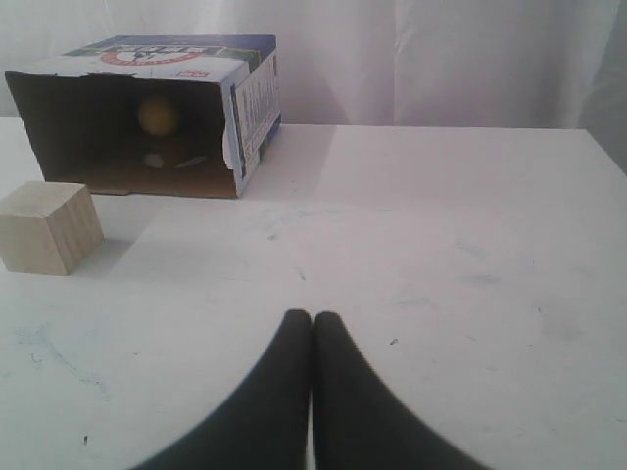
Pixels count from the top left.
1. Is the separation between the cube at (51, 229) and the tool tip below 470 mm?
Yes
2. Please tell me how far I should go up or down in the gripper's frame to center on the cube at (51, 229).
83 mm down
